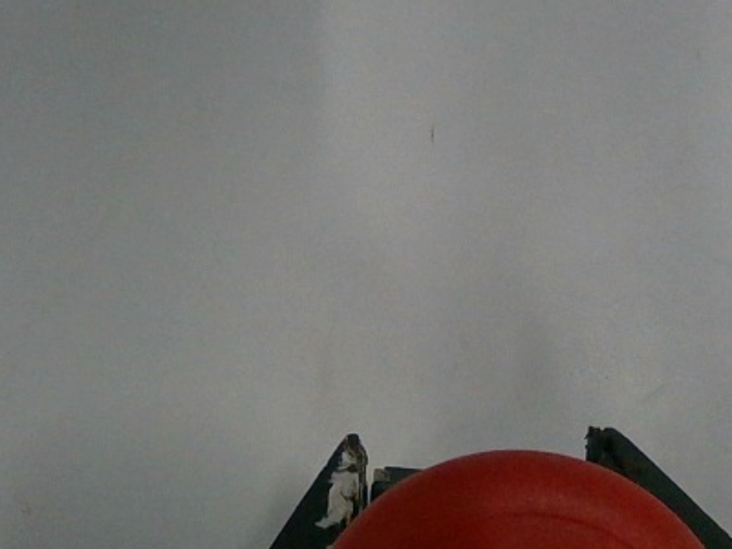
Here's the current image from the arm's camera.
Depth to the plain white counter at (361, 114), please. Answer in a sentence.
The z-distance from the camera to the plain white counter at (361, 114) is 145mm.

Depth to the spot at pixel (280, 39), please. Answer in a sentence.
The z-distance from the camera to the spot at pixel (280, 39) is 151mm.

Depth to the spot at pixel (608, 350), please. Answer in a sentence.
The z-distance from the camera to the spot at pixel (608, 350) is 127mm.

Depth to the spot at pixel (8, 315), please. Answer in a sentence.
The z-distance from the camera to the spot at pixel (8, 315) is 135mm.

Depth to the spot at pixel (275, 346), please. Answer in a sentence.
The z-distance from the camera to the spot at pixel (275, 346) is 129mm.

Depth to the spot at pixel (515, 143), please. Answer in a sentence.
The z-distance from the camera to the spot at pixel (515, 143) is 142mm.

